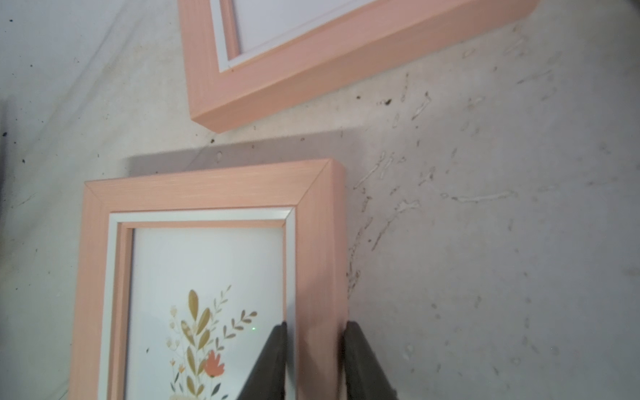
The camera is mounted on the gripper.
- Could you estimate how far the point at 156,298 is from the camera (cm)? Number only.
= 13.4
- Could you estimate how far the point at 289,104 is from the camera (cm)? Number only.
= 11.4
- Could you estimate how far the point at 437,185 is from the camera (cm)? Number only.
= 9.8
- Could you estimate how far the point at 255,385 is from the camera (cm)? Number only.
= 6.5
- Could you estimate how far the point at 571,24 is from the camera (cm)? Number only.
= 8.9
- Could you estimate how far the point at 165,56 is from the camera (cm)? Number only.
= 15.2
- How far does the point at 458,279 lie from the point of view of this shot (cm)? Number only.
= 9.4
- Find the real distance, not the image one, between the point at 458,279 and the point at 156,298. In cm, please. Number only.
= 15.2
